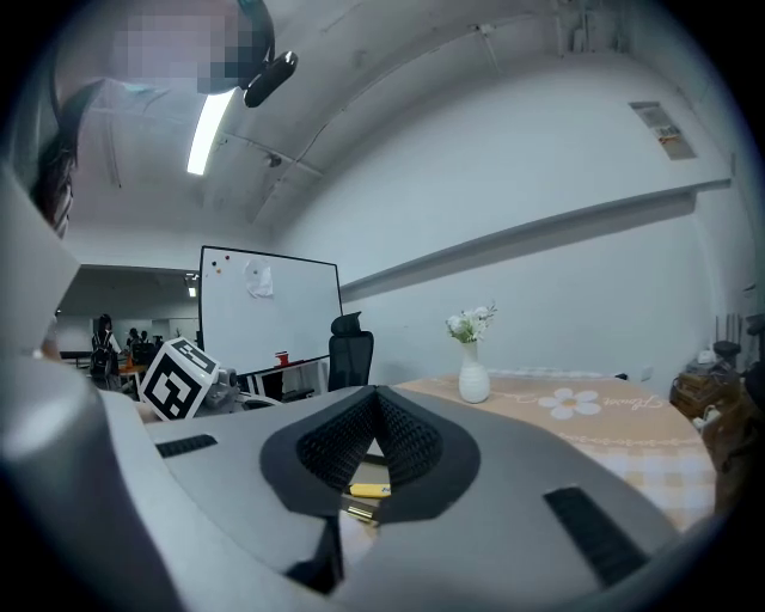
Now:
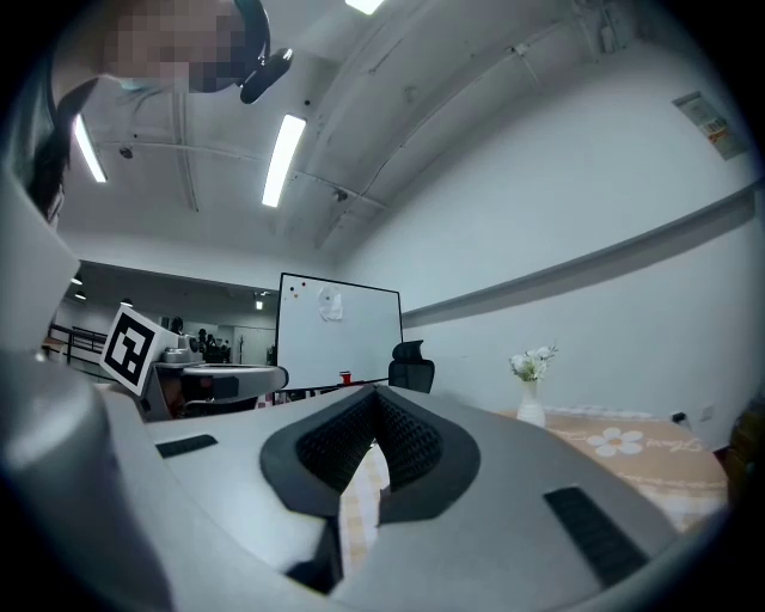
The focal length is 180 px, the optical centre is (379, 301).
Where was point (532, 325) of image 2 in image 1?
[470, 292]
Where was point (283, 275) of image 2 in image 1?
[204, 248]
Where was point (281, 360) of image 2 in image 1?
[207, 346]
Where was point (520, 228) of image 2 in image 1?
[459, 196]
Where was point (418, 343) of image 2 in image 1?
[356, 315]
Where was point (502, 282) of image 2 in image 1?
[440, 249]
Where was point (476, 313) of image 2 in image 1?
[415, 282]
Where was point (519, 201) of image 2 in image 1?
[460, 169]
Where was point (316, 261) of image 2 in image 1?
[248, 235]
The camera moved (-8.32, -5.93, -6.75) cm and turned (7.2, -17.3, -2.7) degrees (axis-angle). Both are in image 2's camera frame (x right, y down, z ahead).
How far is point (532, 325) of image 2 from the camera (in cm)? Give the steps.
Match in image 1: (470, 292)
Lens distortion: too large to triangulate
Depth by eye ≈ 102.1 cm
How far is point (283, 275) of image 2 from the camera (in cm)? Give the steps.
Match in image 1: (204, 248)
Lens distortion: too large to triangulate
Depth by eye ≈ 131.3 cm
